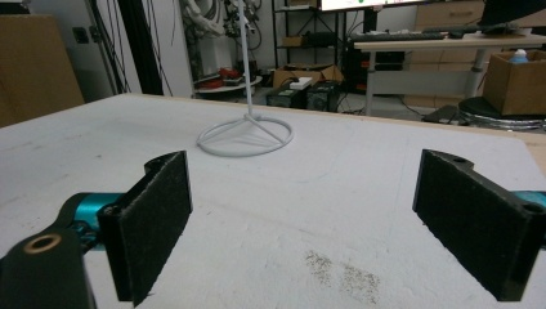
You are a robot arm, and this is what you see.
the point at column 459, row 63 depth (inches) = 83.8
sensor-to-point at column 406, row 21 distance (inches) = 97.4
the point at column 236, row 274 vs the point at column 225, row 86 nearer camera = point at column 236, row 274
estimated 3D distance, the point at column 344, row 282 to the point at column 236, row 274 (inches) = 2.8
